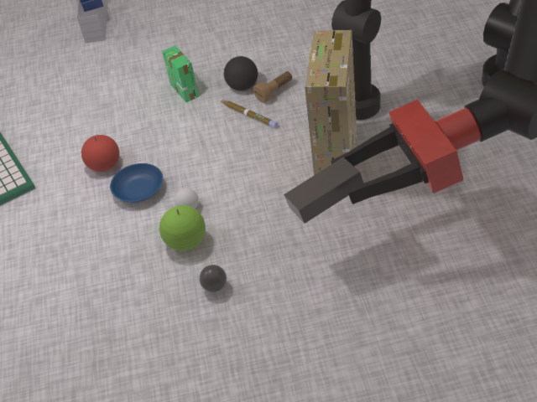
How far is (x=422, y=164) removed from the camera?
1189 mm

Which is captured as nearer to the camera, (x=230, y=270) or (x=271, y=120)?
(x=230, y=270)

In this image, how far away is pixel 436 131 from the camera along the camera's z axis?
1.208m

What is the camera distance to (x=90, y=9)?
176.6cm

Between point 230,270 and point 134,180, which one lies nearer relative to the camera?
point 230,270

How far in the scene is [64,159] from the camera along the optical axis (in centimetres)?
154.9

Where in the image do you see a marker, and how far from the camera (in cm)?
(250, 114), 156.2 cm

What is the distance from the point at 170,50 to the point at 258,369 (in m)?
0.695

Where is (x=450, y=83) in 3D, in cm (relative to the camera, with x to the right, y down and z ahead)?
(34.5, -22.3, 157.3)

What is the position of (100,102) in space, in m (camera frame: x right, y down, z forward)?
(-0.335, -0.196, 1.654)

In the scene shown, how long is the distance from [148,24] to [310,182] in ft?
2.478

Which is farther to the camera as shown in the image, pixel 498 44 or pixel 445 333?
pixel 498 44

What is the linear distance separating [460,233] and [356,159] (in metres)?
0.212

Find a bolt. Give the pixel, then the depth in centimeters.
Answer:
(270,87), 158.5 centimeters

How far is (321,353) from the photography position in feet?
3.928

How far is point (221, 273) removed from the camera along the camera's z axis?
4.181ft

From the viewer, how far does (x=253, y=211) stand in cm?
140.4

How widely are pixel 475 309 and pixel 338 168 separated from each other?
0.946 ft

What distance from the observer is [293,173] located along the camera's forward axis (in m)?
1.455
